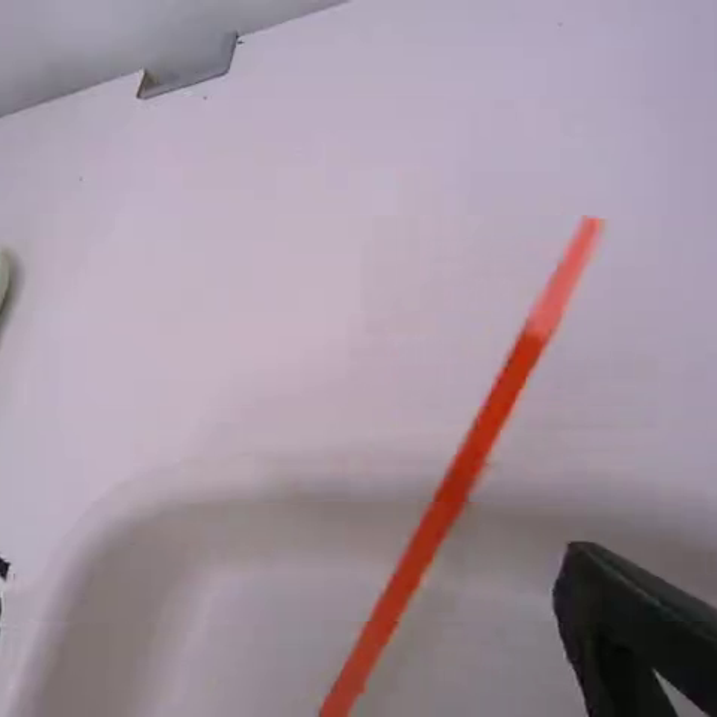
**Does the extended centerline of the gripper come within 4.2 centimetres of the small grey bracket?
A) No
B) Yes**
A)

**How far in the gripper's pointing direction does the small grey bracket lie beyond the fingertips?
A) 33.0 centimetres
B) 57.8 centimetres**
A)

